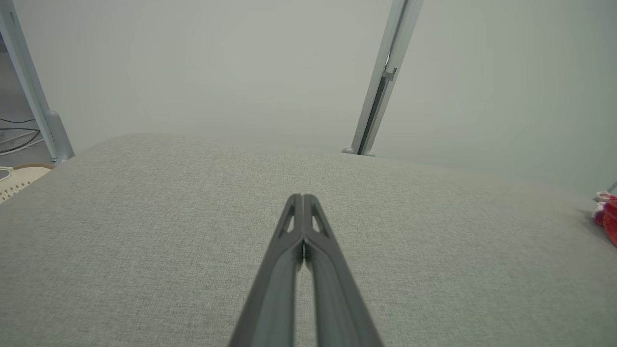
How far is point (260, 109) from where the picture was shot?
2.412 feet

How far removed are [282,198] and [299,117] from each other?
19.81 inches

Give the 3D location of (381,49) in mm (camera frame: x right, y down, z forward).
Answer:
(201, -376, 655)

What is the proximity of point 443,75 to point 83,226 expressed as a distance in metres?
0.849

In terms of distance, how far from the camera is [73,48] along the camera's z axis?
61.5 cm

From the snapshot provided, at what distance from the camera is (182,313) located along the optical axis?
177mm

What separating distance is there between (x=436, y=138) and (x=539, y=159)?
1.351 feet

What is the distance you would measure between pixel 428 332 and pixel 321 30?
69.0cm

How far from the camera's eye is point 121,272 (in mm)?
195

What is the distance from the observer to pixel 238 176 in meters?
0.335

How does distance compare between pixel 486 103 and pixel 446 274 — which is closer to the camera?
pixel 446 274

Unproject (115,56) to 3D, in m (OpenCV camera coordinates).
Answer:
(-0.547, -0.359, 0.635)

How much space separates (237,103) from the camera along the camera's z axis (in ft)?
2.367

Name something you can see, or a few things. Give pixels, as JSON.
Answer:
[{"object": "garment", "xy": [608, 220]}]

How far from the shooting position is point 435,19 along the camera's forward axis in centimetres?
60.6

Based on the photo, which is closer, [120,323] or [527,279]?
[120,323]

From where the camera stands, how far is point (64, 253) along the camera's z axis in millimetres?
200

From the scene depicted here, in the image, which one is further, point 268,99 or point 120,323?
point 268,99
